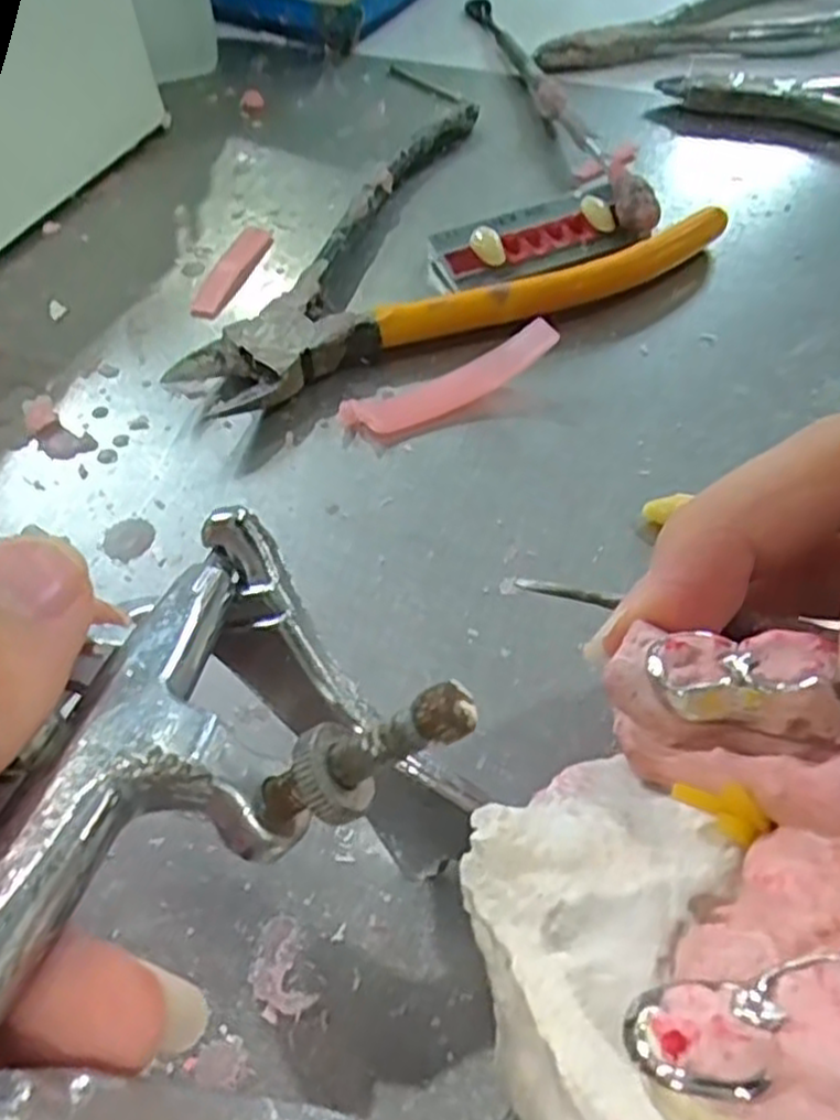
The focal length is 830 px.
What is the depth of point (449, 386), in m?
0.191
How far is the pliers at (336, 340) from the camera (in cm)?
23.1
